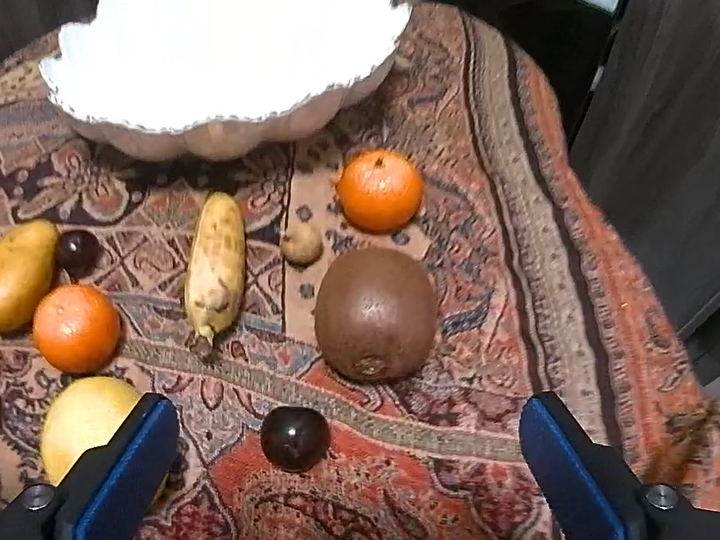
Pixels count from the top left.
**Considering the gripper fingers open to 50mm, is the dark plum narrow enough to fit between them?
(1) No (2) Yes**
2

**Relative to the dark plum near (293, 437), where is the white scalloped bowl near (224, 84) along the camera's left/right, up/down and forward/back axes?
(1) left 78mm, then down 216mm, then forward 174mm (2) right 78mm, then up 216mm, then forward 174mm (3) left 78mm, then up 216mm, then forward 174mm (4) right 78mm, then down 216mm, then forward 174mm**
3

**Taking the small tan fruit near (302, 242) as the starting point, is the dark plum up or down in the frame?
(1) up (2) down**
2

